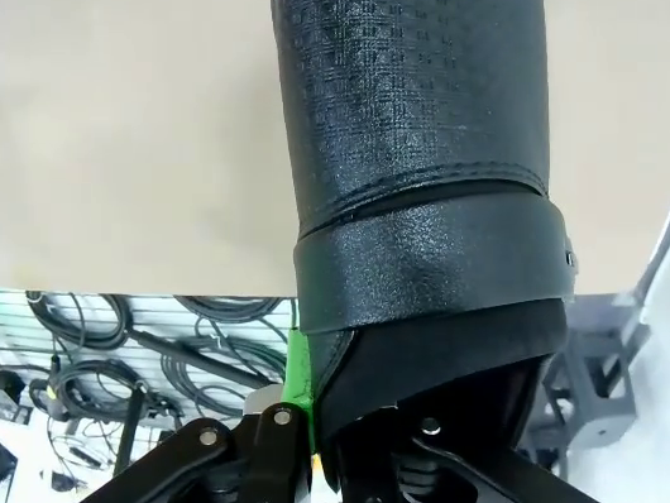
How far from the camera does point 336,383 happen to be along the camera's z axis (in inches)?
3.71

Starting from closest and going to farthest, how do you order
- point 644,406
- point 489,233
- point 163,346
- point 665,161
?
point 489,233 → point 665,161 → point 163,346 → point 644,406

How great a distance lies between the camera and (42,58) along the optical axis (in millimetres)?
252

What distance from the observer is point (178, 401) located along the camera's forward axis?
0.778m

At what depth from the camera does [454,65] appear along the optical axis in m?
0.085

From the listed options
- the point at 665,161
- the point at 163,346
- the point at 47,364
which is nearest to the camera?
the point at 665,161

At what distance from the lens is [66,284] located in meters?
0.398

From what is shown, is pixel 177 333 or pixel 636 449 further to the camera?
pixel 636 449

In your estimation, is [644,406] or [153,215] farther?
[644,406]

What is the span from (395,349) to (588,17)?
25.5cm

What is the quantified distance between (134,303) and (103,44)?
1.500 ft

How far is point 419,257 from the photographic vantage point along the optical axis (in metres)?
0.082

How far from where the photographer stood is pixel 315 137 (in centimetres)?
9.5

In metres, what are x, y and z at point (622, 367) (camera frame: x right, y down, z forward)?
(1.236, 0.488, 1.653)

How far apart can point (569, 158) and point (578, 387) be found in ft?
5.318

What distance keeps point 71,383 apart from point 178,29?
0.762 metres

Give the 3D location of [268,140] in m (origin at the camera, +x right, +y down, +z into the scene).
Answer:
(-0.043, -0.073, 0.294)

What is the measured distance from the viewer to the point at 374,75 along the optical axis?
0.285ft

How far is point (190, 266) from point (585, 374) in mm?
1757

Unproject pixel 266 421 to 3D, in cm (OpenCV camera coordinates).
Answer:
(-1.6, 4.0, 10.2)

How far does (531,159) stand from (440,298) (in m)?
0.037

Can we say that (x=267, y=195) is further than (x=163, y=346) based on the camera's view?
No

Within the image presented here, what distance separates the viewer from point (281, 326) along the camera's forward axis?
2.082ft
